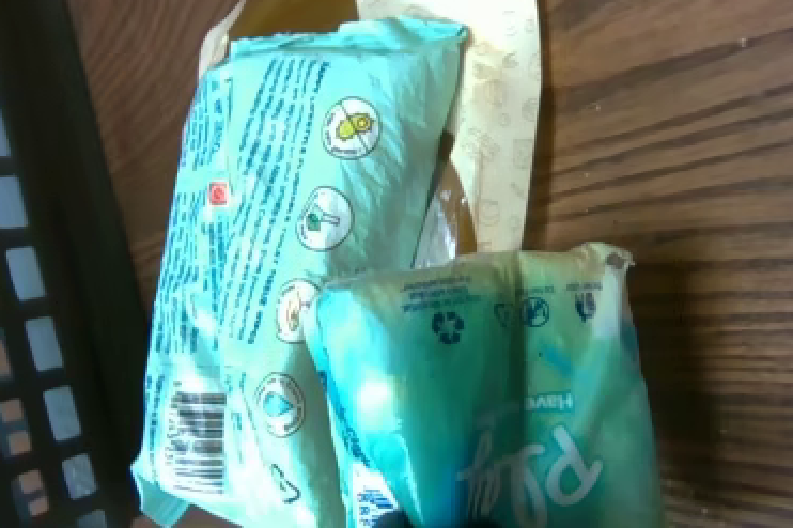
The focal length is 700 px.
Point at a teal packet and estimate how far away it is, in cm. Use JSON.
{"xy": [319, 116], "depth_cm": 14.1}
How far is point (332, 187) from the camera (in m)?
0.14
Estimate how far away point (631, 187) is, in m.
0.13
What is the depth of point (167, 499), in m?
0.17
